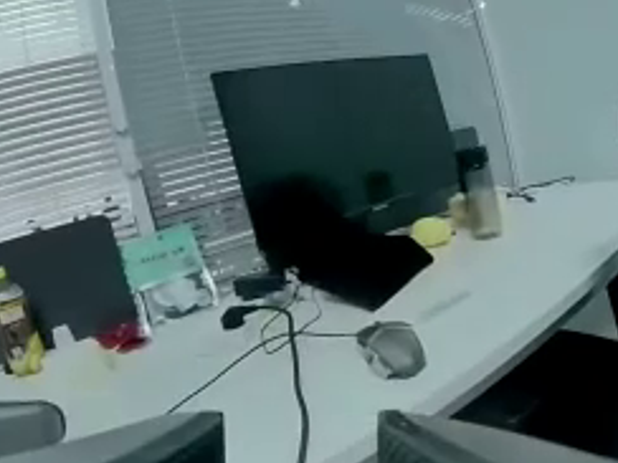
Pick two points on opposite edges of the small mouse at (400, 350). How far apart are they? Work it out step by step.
Actual size ~ 6.8 cm
Endpoints: (360, 350), (424, 350)
Size in pixels = 424 - 360 = 64 px
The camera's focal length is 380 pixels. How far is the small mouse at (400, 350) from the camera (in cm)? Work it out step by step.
Depth = focal length * actual size / size in pixels = 380 * 6.8 / 64 = 40.4 cm
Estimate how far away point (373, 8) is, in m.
1.07
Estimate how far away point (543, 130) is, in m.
1.19
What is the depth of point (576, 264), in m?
0.51
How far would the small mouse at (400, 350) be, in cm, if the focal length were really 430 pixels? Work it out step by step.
Depth = focal length * actual size / size in pixels = 430 * 6.8 / 64 = 45.7 cm
